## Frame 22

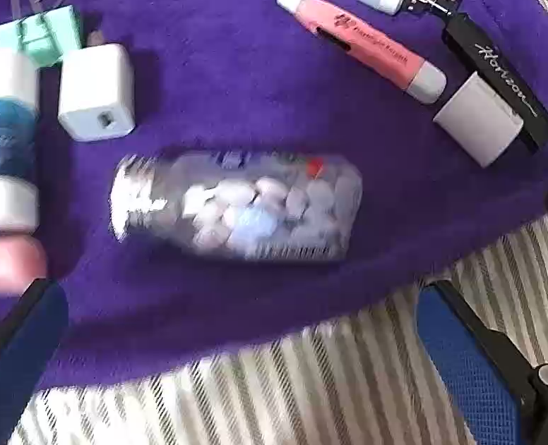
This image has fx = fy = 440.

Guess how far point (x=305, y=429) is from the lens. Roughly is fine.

Approx. 0.16 metres

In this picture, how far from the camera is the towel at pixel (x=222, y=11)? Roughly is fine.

Approx. 0.19 metres

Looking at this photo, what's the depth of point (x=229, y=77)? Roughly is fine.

Approx. 0.18 metres

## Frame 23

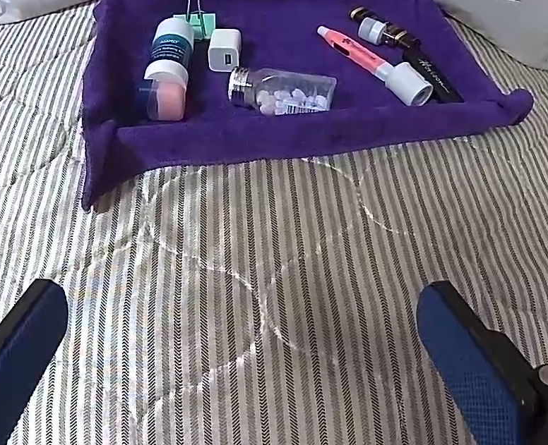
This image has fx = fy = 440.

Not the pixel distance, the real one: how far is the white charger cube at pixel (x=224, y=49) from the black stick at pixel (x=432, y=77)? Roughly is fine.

Approx. 0.19 metres

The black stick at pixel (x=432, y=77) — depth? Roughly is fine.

Approx. 0.36 metres

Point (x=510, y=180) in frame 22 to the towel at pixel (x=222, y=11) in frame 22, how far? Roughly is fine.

Approx. 0.16 metres

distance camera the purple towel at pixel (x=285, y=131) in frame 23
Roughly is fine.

Approx. 0.30 metres

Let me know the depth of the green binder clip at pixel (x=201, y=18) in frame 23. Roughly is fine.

Approx. 0.37 metres

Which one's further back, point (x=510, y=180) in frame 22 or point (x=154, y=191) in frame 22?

Point (x=510, y=180) in frame 22

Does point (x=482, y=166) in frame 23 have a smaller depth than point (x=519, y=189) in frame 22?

No

